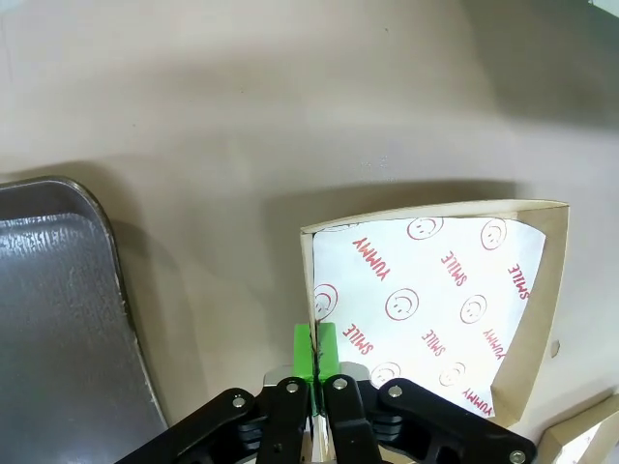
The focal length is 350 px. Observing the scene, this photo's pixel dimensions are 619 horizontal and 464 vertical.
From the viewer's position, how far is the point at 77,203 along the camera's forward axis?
13.2 centimetres

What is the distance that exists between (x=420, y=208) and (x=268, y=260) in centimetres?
7.2

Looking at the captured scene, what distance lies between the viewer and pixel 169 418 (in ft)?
0.599

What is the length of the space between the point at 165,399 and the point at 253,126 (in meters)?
0.159

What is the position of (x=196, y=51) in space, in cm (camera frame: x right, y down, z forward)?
(-4.9, -8.1, 13.3)

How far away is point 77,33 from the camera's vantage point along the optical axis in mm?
122

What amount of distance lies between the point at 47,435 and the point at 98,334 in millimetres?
131

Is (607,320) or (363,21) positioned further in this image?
(607,320)

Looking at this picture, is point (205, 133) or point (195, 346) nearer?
point (205, 133)

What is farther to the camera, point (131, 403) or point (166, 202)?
point (131, 403)

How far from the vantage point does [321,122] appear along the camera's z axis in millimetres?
146

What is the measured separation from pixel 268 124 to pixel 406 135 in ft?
0.204

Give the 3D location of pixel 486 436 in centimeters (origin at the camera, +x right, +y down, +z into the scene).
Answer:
(4.6, 5.1, 7.2)

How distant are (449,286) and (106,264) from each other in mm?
168

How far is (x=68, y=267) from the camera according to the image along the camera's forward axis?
0.149 m

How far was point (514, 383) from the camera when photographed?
0.176m

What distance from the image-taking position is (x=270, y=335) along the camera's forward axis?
171mm

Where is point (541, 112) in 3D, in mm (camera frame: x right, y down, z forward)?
(125, -67, 152)

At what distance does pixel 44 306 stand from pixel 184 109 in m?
0.134

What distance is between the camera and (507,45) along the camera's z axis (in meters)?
0.142

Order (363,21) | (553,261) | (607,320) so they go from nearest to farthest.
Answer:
1. (363,21)
2. (553,261)
3. (607,320)

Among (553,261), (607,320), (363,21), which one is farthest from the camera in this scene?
(607,320)

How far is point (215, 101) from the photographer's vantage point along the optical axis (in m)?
0.140
